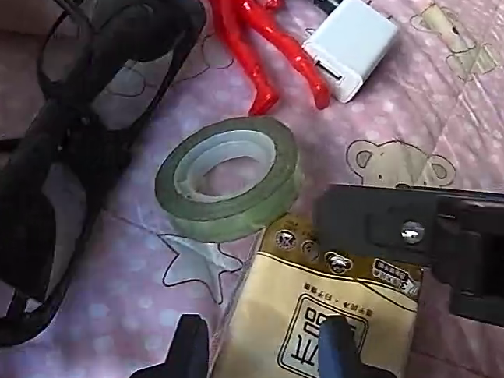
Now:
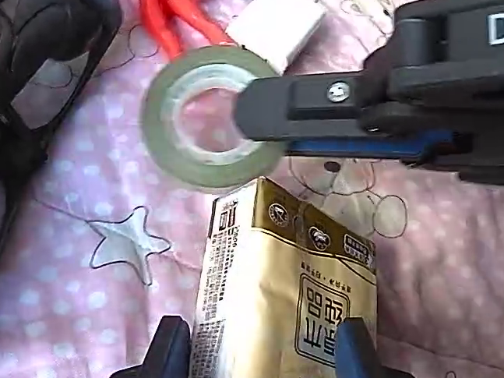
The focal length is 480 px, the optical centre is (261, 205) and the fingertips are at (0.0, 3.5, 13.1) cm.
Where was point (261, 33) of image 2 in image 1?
[336, 50]
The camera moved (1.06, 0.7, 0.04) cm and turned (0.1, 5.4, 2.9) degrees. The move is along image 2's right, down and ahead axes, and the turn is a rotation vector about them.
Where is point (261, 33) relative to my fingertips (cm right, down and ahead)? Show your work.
In image 1: (336, 50)
Lens distortion: too large to triangulate
Estimated depth ≈ 19.6 cm
Right of the camera ≈ 0.0 cm
Down from the camera ≈ -7.4 cm
From the fingertips = (right, down, depth) − fingertips = (0.0, -7.4, 19.6) − (0.0, 3.5, 13.1) = (0.0, -10.9, 6.5) cm
Between the fingers? no
